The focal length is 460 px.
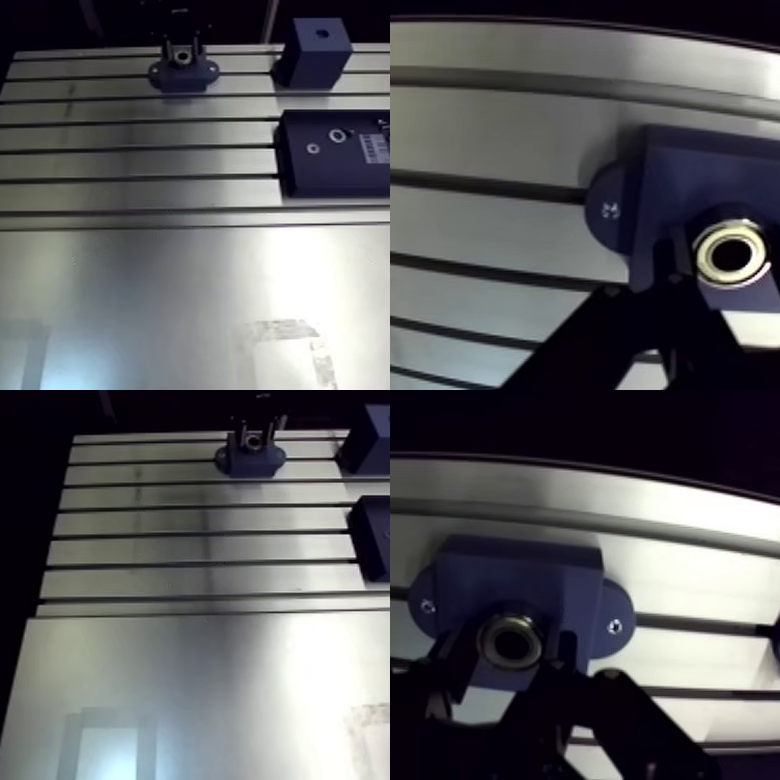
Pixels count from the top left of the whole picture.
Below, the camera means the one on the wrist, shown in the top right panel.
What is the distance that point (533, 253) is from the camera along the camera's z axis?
0.224 meters

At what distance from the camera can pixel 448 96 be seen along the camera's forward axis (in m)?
0.191

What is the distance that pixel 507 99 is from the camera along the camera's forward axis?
7.46 inches

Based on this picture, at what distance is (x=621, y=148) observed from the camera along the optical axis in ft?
0.636

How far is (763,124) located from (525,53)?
10.2 cm

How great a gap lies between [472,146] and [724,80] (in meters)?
0.111

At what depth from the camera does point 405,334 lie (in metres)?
0.267

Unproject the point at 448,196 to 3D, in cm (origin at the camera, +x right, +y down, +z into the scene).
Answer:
(-6.6, 0.1, 21.5)

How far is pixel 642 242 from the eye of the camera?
0.184 m

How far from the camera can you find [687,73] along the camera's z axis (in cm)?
17.5

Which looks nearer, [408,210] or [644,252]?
[644,252]

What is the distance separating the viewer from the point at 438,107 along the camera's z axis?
194mm

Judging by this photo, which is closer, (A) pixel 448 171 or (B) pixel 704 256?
(B) pixel 704 256

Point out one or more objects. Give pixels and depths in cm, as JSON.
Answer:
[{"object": "bearing", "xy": [733, 253], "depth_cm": 17.6}, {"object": "dark blue housing", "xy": [727, 190], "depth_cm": 17.1}]

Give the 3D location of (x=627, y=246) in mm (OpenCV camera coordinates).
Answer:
(18, 21, 192)

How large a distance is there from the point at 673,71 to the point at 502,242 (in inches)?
4.49

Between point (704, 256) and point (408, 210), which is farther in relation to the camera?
point (408, 210)

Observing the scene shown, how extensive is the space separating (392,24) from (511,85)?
0.202ft
